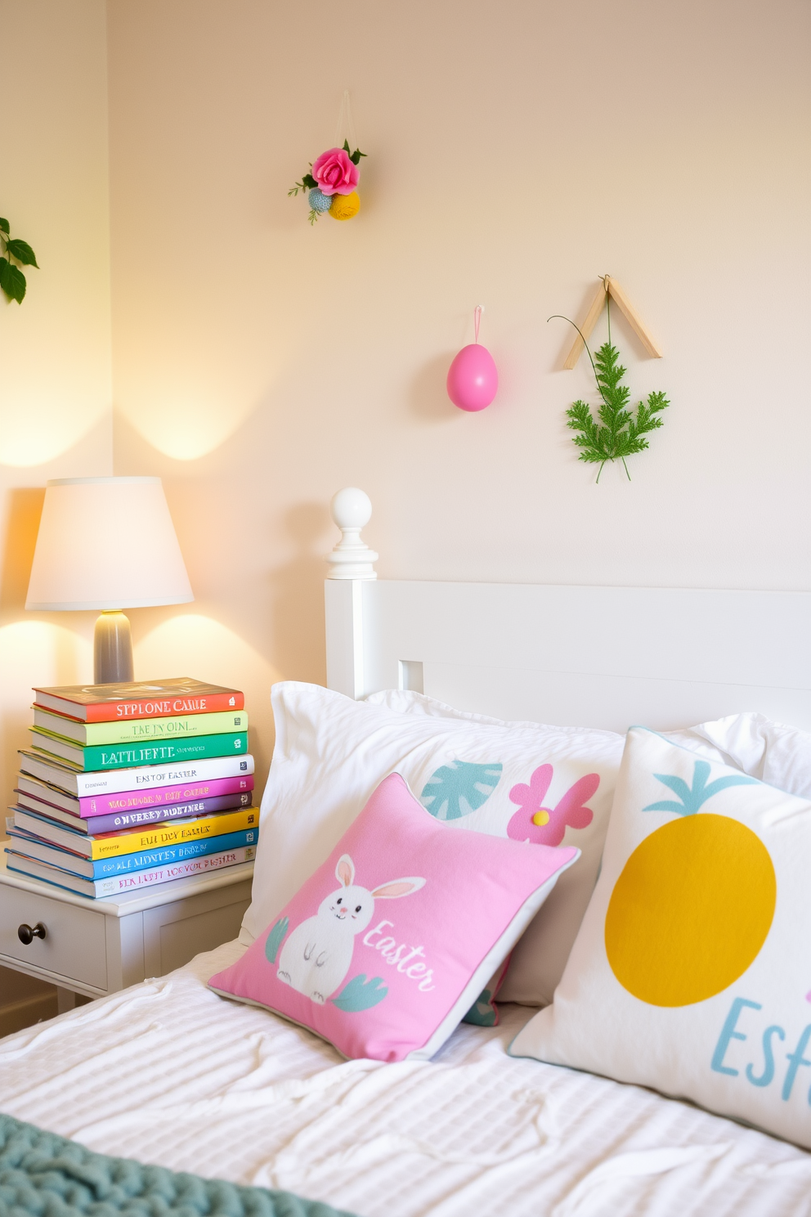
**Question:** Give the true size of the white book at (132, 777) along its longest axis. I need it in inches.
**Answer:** From one end to the other, the white book at (132, 777) is roughly 13.4 inches.

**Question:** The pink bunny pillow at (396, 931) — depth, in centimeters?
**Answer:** The camera is separated from the pink bunny pillow at (396, 931) by 173.8 centimeters.

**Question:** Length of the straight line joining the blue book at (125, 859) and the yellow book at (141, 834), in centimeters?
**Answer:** The Euclidean distance from the blue book at (125, 859) to the yellow book at (141, 834) measures 4.4 centimeters.

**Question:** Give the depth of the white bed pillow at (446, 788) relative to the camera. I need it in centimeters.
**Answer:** The camera sees the white bed pillow at (446, 788) at a depth of 193.8 centimeters.

